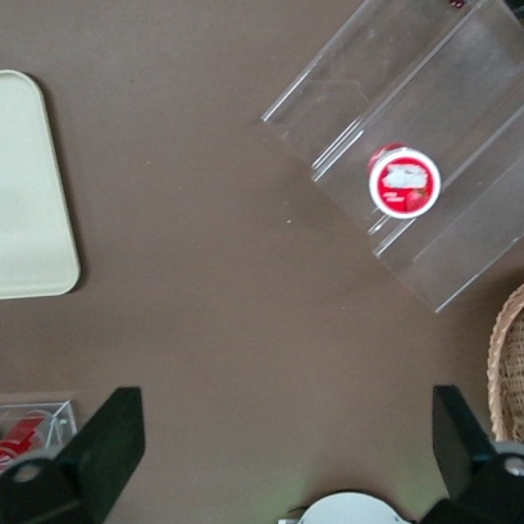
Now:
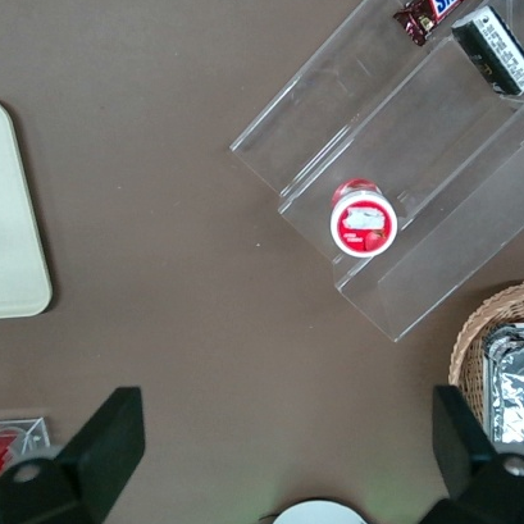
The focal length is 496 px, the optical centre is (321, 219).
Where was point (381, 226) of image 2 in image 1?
[423, 184]
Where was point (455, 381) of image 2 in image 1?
[495, 364]
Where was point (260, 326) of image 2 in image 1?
[291, 306]
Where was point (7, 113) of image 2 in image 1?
[38, 87]
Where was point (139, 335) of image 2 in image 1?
[166, 315]
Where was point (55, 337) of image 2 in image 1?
[83, 318]
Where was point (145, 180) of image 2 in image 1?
[174, 154]
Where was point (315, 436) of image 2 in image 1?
[347, 424]
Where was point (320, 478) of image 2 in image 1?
[352, 469]
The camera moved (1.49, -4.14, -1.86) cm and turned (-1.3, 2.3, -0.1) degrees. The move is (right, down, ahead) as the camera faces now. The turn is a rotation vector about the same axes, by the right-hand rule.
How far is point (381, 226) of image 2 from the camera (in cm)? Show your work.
Same point in image 1: (423, 184)
Lens distortion: small
With the camera's turn undone = (423, 184) rotated by (1.3, -2.3, 0.1) degrees = (403, 173)
Shift in y = 173 − 226 = -53 px
Pixels from centre = 173 − 219 = -46 px
Depth = (focal length × move down − pixels from centre × move ahead) / shift = (496 × (-4.14) − (-46) × (-1.86)) / (-53) = (-2053.44 − 85.56) / (-53) = -2139 / (-53) = 40.4 cm
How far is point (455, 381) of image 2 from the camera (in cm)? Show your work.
Same point in image 1: (495, 364)
Lens distortion: small
With the camera's turn undone = (495, 364) rotated by (1.3, -2.3, 0.1) degrees = (472, 350)
Shift in y = 350 − 381 = -31 px
Pixels from centre = 350 − 219 = 131 px
Depth = (focal length × move down − pixels from centre × move ahead) / shift = (496 × (-4.14) − 131 × (-1.86)) / (-31) = (-2053.44 − (-243.66)) / (-31) = -1809.78 / (-31) = 58.4 cm
